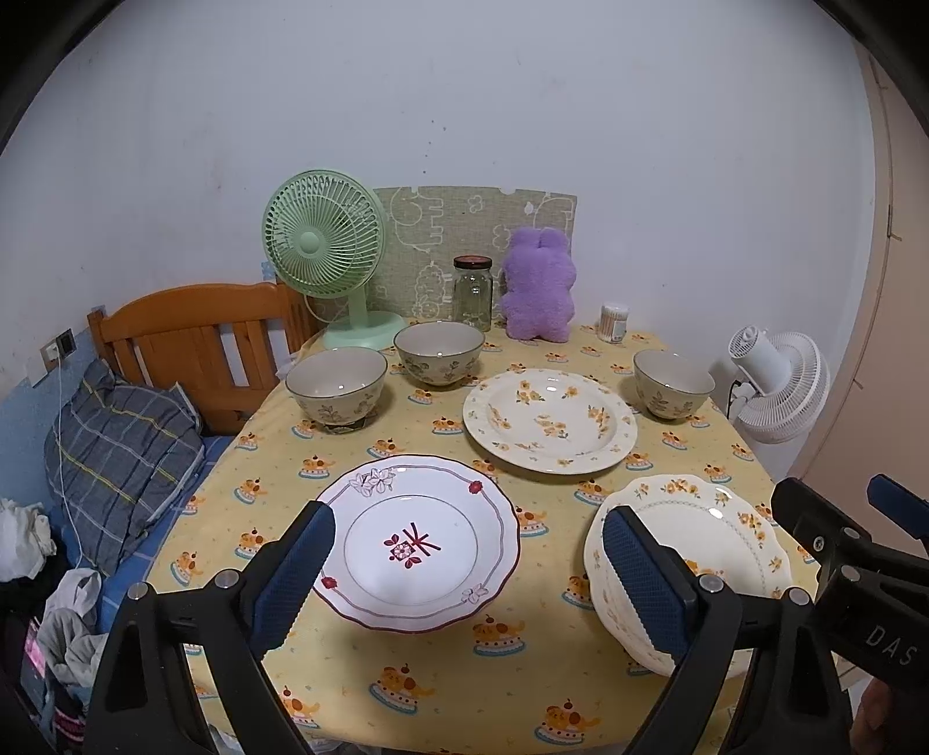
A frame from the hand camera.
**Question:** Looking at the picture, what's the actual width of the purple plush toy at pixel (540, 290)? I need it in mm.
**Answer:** 136

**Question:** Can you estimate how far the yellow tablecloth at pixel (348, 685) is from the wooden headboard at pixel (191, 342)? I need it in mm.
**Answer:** 959

